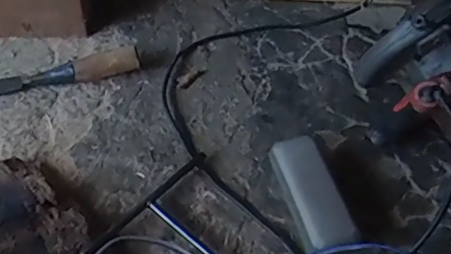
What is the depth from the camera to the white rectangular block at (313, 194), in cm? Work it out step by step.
Edge pixels: (290, 139), (334, 246)
True size parallel to the image plane ~ 13.6 cm
Size in pixels = sqrt((334 - 290)**2 + (246 - 139)**2) = 116 px
Focal length ~ 550 px
Distance from the camera = focal length * true size / size in pixels = 550 * 13.6 / 116 = 64.5 cm
